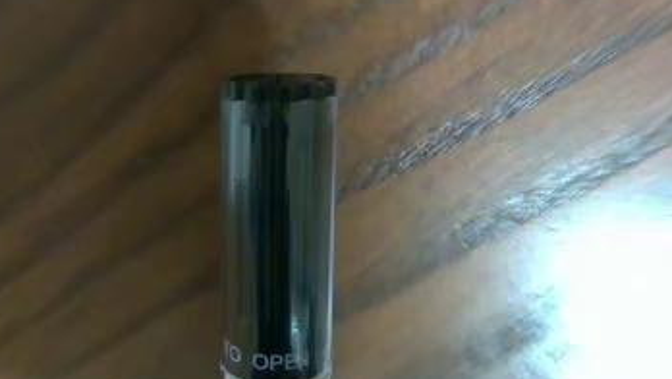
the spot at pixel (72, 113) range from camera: 0.097 m
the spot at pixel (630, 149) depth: 0.097 m
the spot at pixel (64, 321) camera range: 0.106 m
